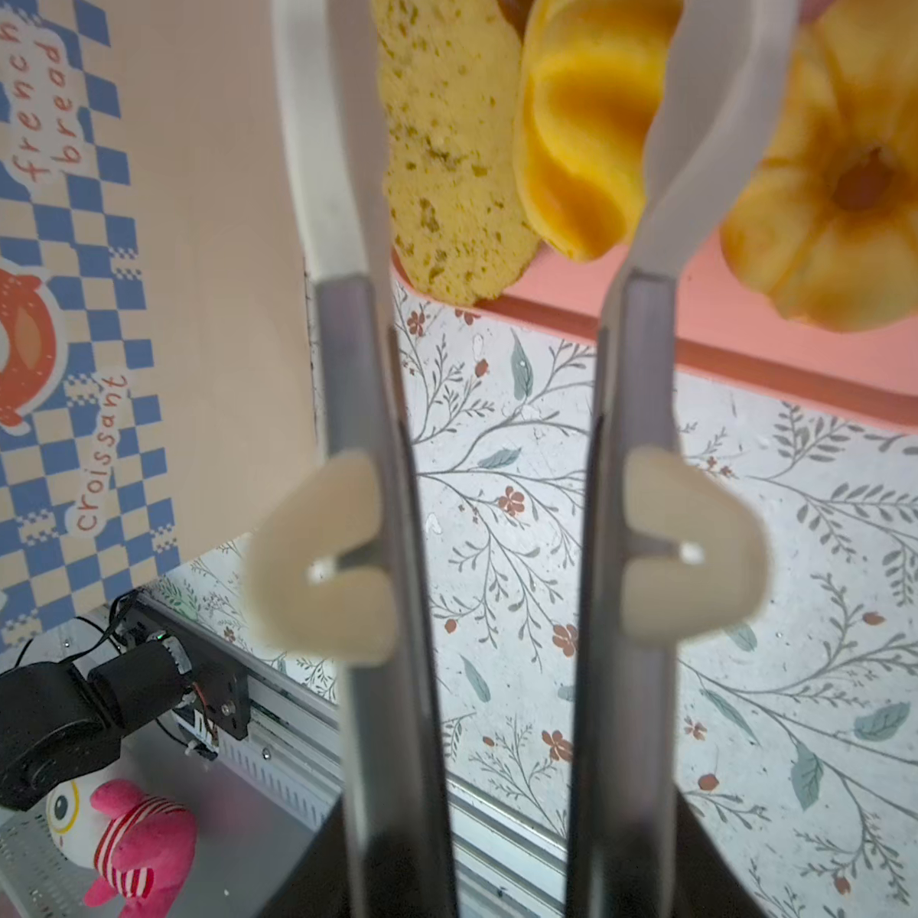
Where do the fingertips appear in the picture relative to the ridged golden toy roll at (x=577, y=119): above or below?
below
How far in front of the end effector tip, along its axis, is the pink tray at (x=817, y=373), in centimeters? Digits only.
11.5
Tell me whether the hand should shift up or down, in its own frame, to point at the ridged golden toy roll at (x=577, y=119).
up
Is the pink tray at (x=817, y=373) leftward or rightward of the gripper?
right
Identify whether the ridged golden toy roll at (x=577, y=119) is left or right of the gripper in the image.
right
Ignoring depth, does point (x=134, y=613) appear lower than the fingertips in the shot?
no
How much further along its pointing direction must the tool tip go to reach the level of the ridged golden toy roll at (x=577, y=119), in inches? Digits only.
4.2
